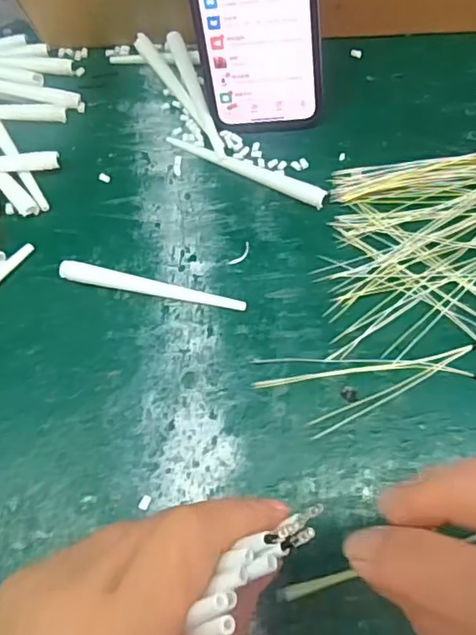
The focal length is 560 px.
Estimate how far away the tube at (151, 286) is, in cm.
33.2
